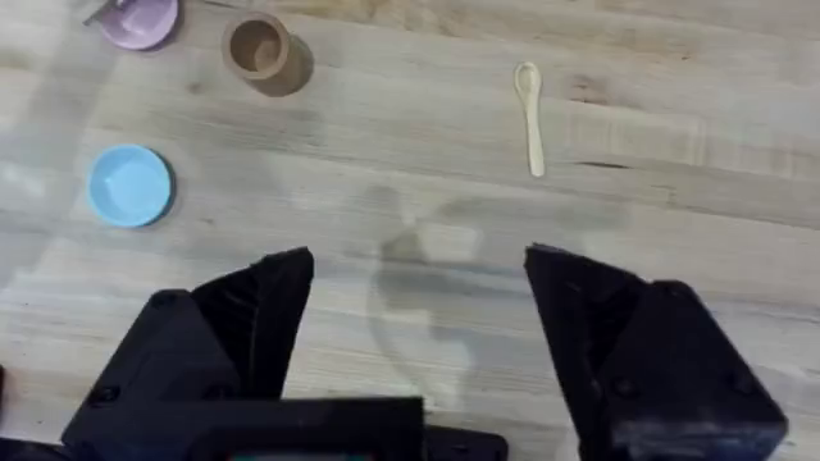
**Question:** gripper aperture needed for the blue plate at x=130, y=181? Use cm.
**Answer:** 7.9

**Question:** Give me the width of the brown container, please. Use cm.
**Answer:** 5.5

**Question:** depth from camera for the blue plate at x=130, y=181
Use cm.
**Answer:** 45.1

